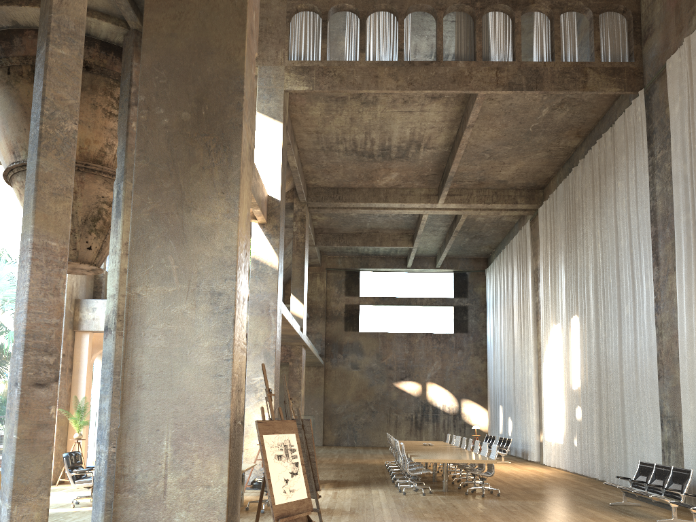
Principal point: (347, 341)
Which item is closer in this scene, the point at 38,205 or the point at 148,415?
the point at 38,205

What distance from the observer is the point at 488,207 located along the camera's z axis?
20833mm

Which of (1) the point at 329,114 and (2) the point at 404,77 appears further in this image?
(1) the point at 329,114

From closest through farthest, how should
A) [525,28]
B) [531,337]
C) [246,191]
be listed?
[246,191] < [525,28] < [531,337]

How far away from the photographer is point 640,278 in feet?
42.2

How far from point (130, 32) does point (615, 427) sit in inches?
497

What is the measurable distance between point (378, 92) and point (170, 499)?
425 inches

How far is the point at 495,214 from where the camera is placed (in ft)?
70.6

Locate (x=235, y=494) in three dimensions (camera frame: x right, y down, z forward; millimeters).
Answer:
(-1125, 1528, 5976)

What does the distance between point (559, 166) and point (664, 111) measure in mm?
6382

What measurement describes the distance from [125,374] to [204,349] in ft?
2.63

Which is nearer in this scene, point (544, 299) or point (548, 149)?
point (548, 149)

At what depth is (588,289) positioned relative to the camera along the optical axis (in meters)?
15.8

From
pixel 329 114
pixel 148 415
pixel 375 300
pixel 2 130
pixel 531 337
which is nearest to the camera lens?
pixel 148 415

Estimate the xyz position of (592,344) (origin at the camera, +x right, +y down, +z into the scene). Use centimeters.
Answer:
(637, 8, 1556)

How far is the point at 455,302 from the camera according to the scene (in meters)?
29.7

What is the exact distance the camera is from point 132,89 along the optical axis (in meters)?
7.32

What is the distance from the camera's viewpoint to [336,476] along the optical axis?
15.2 m

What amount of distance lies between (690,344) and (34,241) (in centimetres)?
1063

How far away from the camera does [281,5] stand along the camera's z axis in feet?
44.8

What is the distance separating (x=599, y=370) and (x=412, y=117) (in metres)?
8.09

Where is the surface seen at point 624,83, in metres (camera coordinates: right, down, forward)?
(6.14, -5.71, 13.23)

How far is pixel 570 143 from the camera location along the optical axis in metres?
17.0
